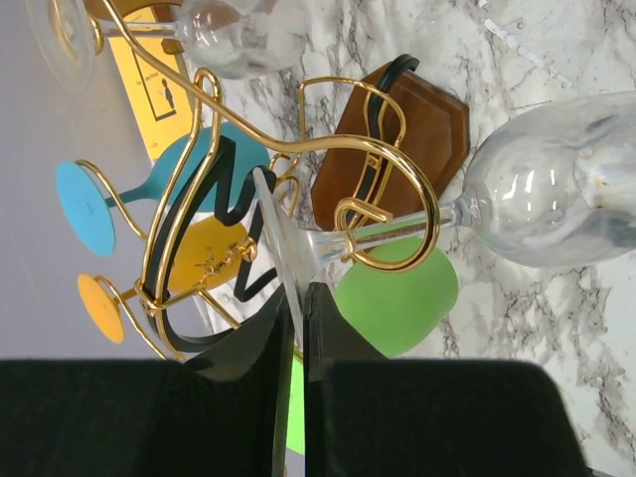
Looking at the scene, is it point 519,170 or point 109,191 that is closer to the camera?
point 519,170

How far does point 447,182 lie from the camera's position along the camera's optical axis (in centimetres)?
39.4

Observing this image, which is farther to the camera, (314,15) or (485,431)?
(314,15)

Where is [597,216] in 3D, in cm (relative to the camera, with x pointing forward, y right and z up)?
(14.4, 10.3, 1.0)

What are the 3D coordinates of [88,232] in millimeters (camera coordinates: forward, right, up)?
(304, -183, 9)

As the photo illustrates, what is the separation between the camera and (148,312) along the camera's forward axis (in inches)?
9.48

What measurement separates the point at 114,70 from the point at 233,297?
0.428 meters

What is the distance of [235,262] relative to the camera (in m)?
0.296

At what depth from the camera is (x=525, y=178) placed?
14.6 cm

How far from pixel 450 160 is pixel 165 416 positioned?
1.256 feet

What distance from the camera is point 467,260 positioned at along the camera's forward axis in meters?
0.420

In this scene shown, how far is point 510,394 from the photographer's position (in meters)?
0.032

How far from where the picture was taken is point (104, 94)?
0.627m

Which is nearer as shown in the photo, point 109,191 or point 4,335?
point 109,191

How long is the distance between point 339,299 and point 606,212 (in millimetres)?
177

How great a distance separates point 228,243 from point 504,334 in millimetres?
320

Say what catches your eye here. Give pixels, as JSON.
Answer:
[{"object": "wine glass rack", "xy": [416, 129]}]

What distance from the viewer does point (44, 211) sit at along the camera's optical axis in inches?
22.51
